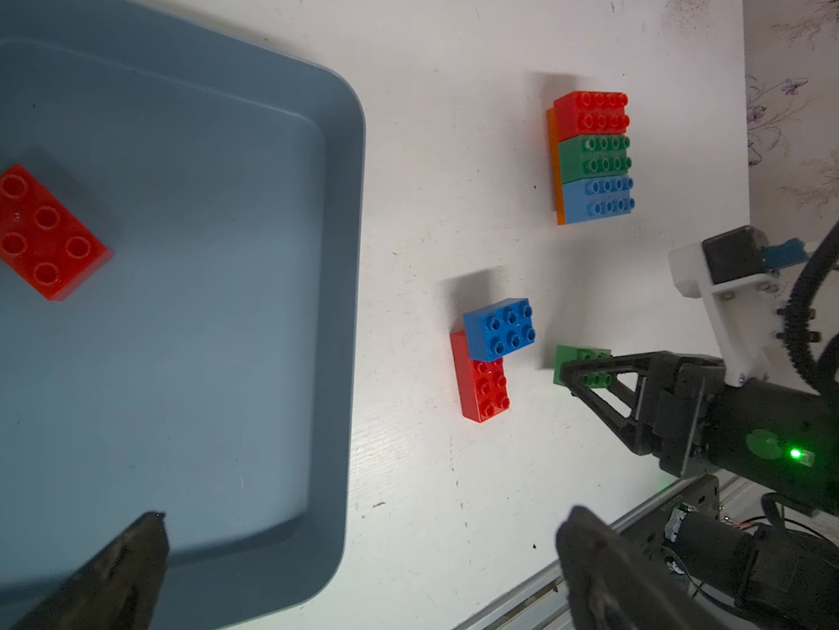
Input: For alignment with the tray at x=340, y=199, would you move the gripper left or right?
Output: Left.
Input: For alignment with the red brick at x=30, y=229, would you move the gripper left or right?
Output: Left.
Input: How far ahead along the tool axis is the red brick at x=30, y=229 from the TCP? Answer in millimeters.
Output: 105mm.
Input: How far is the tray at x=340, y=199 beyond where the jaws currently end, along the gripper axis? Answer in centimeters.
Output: 18.1cm.
